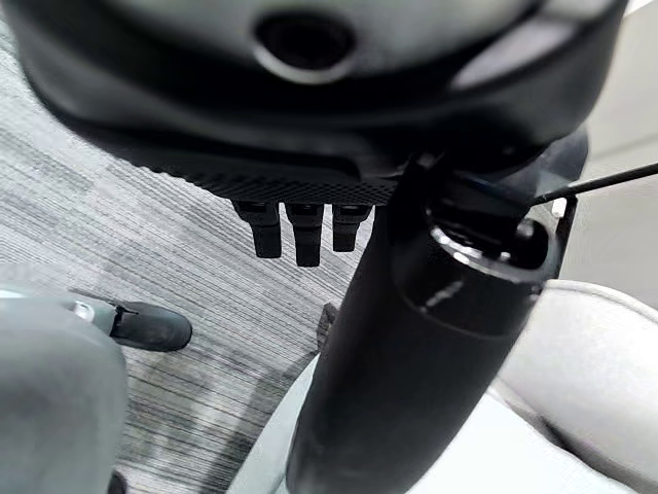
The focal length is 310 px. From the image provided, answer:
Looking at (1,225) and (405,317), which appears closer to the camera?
(405,317)

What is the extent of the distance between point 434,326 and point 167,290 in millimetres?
567

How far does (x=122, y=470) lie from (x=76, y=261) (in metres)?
0.33

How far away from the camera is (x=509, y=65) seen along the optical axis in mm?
43

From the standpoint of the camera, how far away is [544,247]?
65 mm

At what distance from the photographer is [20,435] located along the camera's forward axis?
0.10m

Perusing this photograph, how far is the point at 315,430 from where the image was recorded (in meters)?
0.09

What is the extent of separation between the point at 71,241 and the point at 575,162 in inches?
24.71

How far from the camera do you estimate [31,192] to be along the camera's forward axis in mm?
465

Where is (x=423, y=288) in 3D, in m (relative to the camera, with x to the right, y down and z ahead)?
(0.016, 0.006, 0.063)

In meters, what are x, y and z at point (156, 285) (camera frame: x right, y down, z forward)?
(-0.315, 0.045, 0.526)

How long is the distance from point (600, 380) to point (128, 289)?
622 millimetres

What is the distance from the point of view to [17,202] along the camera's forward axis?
0.46 metres

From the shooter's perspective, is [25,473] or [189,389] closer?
[25,473]

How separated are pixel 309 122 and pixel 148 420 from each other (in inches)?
24.34

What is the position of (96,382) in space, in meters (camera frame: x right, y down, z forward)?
(-0.114, 0.057, 0.143)

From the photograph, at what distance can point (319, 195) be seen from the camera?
0.246 ft

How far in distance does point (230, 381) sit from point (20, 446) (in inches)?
19.75

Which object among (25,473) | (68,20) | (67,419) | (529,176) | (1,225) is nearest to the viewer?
(68,20)

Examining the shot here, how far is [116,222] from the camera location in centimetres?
50.9

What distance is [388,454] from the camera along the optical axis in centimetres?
8.4

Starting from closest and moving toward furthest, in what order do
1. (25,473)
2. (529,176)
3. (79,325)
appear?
(529,176) → (25,473) → (79,325)
